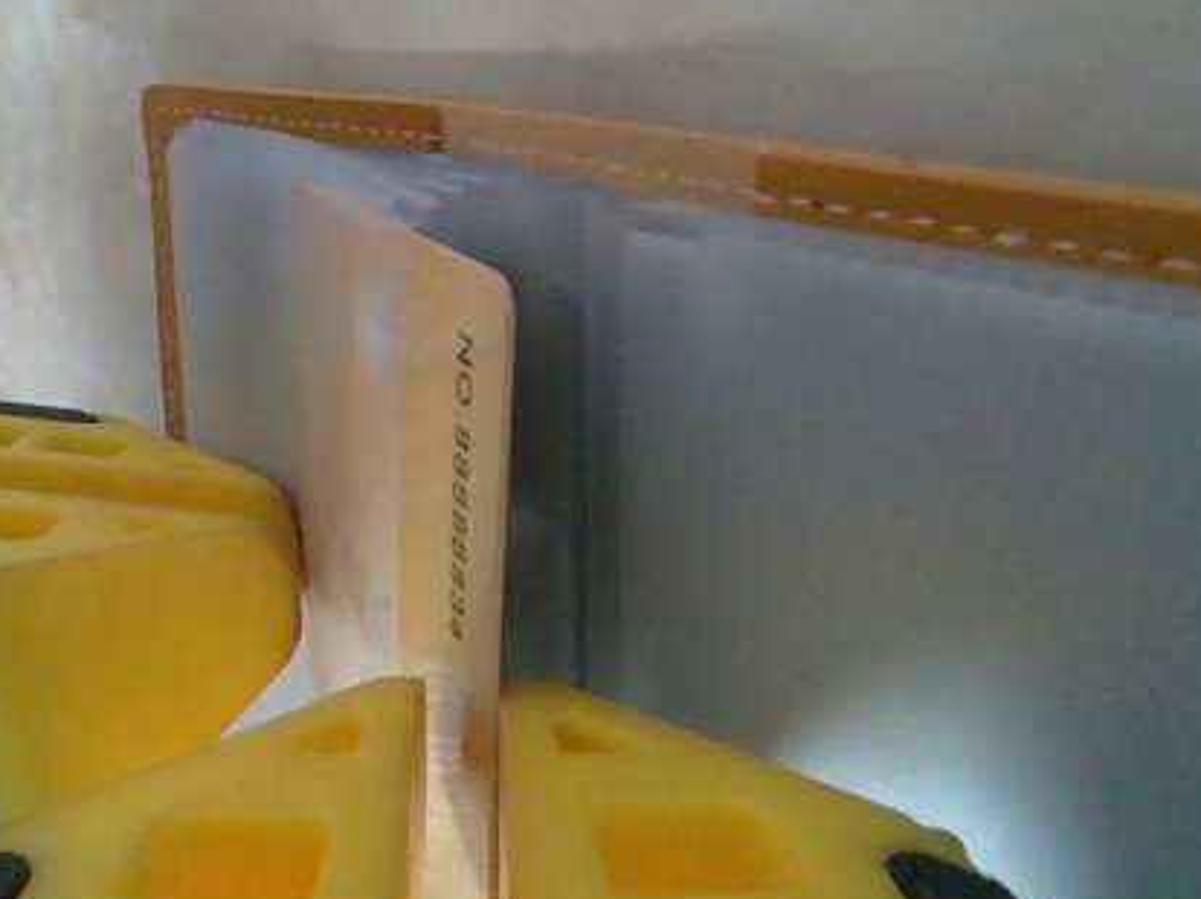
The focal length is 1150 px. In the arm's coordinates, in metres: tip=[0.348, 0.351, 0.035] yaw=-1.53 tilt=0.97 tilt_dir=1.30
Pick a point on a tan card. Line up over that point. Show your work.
Tan card: pixel (404, 323)
Going straight down, the gripper lands at: (649, 658)
Gap right in the picture ≈ -0.018 m
Gap up in the picture ≈ 0.031 m
Picture right, in the arm's axes = (cos(yaw), sin(yaw)) = (cos(-1.53), sin(-1.53)) = (0.041, -0.999)
Picture up, in the arm's axes = (-sin(yaw), cos(yaw)) = (0.999, 0.041)
Move = gap right × picture right + gap up × picture up = -0.018 × (0.041, -0.999) + 0.031 × (0.999, 0.041) = (0.030, 0.019) m
Goal = tip + move = (0.348, 0.351) + (0.030, 0.019) = (0.378, 0.370) m
Length of the move = √(0.030² + 0.019²) = 0.036 m
Lined up already (within 0.02 m)? 0.036 ≥ 0.02, so no
